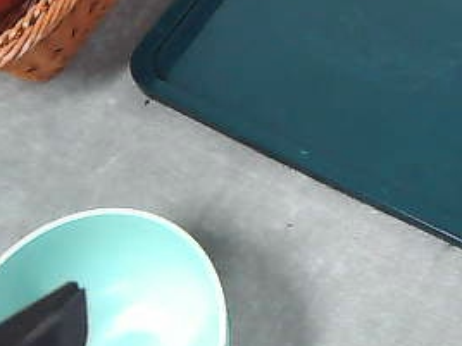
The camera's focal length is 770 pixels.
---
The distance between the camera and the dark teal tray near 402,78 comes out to 41.2 cm.
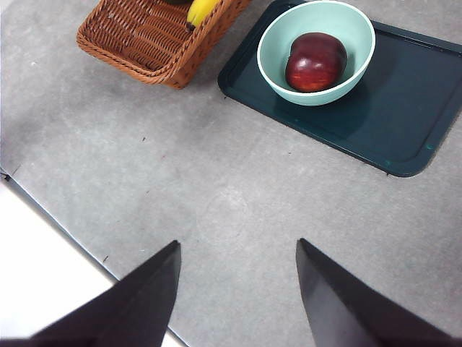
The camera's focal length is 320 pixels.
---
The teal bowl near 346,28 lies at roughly 35.6 cm from the camera.
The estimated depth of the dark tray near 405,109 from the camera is 34.6 cm.
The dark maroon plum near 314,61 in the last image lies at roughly 33.6 cm from the camera.
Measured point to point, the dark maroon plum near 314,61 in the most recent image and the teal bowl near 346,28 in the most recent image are 6.0 cm apart.
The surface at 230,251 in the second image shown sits 34.8 cm from the camera.
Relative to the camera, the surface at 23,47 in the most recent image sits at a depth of 59.1 cm.
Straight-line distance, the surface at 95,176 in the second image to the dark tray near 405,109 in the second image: 38.5 cm.
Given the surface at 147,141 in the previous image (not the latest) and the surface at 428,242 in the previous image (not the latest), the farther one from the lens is the surface at 147,141 in the previous image (not the latest).
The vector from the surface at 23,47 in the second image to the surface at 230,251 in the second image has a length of 55.0 cm.
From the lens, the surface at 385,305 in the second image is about 7.7 cm away.
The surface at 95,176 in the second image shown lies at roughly 43.7 cm from the camera.
